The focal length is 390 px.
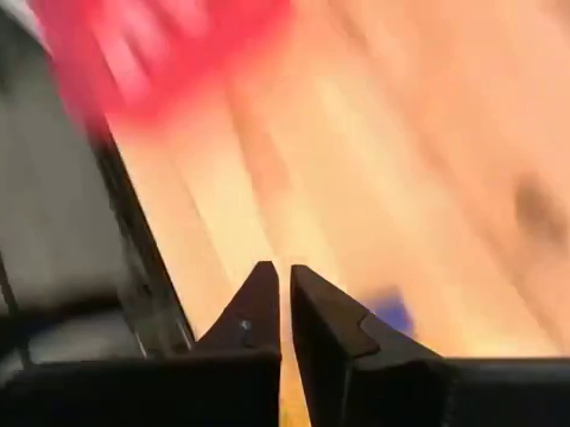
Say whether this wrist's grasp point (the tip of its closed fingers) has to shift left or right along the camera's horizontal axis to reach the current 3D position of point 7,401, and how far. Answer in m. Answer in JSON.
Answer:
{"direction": "left", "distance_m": 0.029}

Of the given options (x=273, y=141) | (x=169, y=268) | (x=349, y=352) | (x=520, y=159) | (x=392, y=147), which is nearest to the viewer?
(x=349, y=352)

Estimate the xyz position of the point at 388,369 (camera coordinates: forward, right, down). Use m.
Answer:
(0.051, 0.013, 0.020)

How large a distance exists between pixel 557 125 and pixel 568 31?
0.054 m

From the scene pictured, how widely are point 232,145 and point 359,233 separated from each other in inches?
4.94

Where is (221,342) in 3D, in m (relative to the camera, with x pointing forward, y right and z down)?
(0.062, -0.010, 0.021)

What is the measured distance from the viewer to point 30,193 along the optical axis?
5.435ft

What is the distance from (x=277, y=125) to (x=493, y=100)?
0.475 ft

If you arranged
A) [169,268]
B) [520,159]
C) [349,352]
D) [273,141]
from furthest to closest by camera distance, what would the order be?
1. [169,268]
2. [273,141]
3. [520,159]
4. [349,352]

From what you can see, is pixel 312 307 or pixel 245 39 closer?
pixel 312 307

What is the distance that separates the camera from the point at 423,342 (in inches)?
9.82

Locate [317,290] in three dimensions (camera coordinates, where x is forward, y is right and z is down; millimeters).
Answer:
(87, 7, 17)

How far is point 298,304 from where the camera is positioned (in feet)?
0.296

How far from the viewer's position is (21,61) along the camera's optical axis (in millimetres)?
1738

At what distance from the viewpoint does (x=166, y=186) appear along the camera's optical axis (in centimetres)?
33.8

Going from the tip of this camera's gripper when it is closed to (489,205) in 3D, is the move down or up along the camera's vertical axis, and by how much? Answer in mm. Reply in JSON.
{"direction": "up", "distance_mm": 23}

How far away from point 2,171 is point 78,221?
0.617 meters

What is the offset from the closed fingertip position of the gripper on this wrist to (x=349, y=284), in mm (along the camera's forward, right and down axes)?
(160, 41, 30)

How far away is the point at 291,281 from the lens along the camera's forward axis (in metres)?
0.092

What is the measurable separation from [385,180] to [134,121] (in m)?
0.191

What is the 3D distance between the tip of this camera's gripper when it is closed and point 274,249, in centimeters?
18.4

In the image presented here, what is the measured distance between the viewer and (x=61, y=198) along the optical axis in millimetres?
1569

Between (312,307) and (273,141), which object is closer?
(312,307)

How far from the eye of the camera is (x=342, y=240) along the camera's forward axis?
0.273 meters

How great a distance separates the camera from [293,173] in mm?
291

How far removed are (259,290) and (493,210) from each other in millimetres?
203
